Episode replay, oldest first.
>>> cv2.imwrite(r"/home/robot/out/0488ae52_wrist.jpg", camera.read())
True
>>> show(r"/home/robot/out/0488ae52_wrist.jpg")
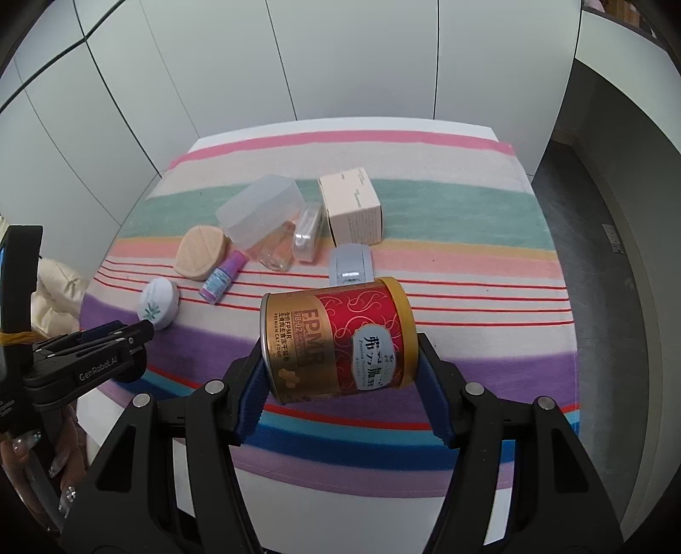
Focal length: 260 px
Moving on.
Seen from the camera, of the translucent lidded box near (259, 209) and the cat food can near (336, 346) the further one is the translucent lidded box.
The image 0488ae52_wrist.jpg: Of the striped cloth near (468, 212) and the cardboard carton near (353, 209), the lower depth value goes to the cardboard carton.
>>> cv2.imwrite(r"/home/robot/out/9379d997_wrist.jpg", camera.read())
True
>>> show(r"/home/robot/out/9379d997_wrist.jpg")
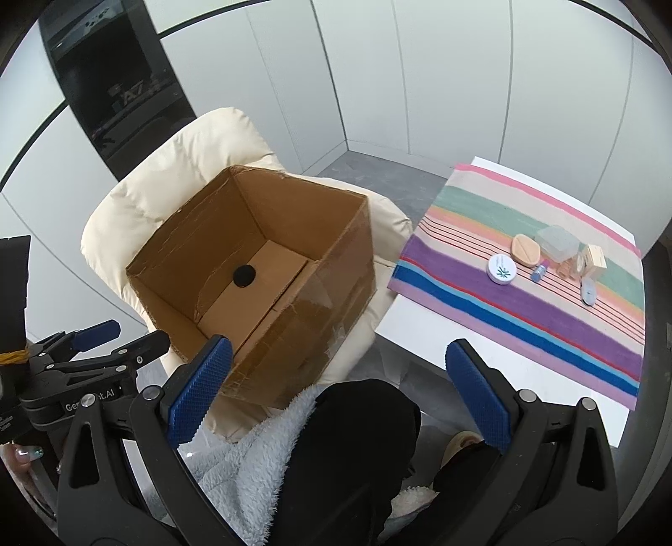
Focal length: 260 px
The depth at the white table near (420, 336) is 366 mm.
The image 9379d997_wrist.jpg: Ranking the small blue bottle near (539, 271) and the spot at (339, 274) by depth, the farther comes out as the small blue bottle near (539, 271).
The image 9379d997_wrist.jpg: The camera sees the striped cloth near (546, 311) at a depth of 328 mm.
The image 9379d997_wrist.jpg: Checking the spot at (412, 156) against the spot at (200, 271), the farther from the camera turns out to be the spot at (412, 156).
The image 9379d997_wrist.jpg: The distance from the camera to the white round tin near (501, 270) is 376 mm.
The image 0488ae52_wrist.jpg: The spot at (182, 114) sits 796 mm from the camera.
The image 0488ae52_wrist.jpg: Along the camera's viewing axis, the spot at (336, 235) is 219 mm out.
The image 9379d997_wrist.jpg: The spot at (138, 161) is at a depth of 677 mm.
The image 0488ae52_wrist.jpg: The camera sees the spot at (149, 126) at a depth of 844 mm.
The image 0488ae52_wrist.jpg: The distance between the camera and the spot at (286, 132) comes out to 367 mm.
